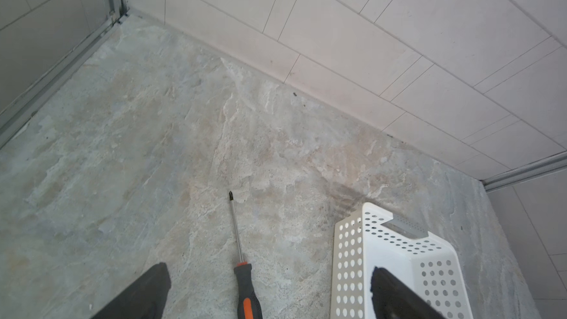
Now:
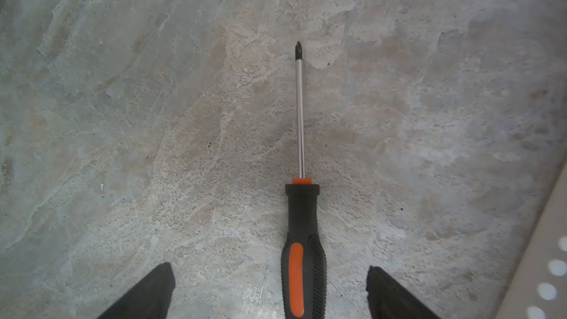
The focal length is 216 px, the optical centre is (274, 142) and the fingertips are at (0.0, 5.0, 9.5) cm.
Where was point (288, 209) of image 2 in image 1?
[237, 282]
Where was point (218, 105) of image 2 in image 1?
[187, 228]
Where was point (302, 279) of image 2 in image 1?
out of view
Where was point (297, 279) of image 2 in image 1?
out of view
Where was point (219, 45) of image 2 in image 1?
[185, 193]
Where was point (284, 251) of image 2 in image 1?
[239, 308]
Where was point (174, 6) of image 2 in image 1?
[154, 171]
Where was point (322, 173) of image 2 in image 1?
[249, 258]
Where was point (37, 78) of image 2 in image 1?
[21, 224]
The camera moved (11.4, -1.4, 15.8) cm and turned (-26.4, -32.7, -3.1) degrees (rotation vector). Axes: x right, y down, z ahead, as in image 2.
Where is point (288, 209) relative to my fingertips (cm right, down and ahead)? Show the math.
Match in image 1: (237, 282)
Lens distortion: small
Without the rotation = (237, 282) rotated by (26.4, 32.7, 3.1) degrees = (359, 170)
Disparity in x = 359 − 288 = 71 px
Pixels from centre = 359 − 274 = 85 px
Depth = (focal length × move right − pixels from centre × move ahead) / disparity = (216 × 11.4 − 85 × 15.8) / 71 = (2462.4 − 1343) / 71 = 1119.4 / 71 = 15.8 cm
Right of the camera ≈ 1.0 cm
Down from the camera ≈ 4.6 cm
Offset = (right, down, depth) − fingertips = (1.0, 4.6, 15.8) − (0.0, 5.0, 9.5) = (1.0, -0.4, 6.3) cm
Between the fingers? no
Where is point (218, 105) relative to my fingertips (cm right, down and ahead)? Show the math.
Match in image 1: (187, 228)
Lens distortion: small
Without the rotation = (187, 228) rotated by (26.4, 32.7, 3.1) degrees = (317, 119)
Disparity in x = 317 − 218 = 99 px
Pixels from centre = 317 − 274 = 43 px
Depth = (focal length × move right − pixels from centre × move ahead) / disparity = (216 × 11.4 − 43 × 15.8) / 99 = (2462.4 − 679.4) / 99 = 1783 / 99 = 18.0 cm
Right of the camera ≈ -4.7 cm
Down from the camera ≈ -2.9 cm
Offset = (right, down, depth) − fingertips = (-4.7, -2.9, 18.0) − (0.0, 5.0, 9.5) = (-4.7, -7.9, 8.5) cm
Between the fingers? no
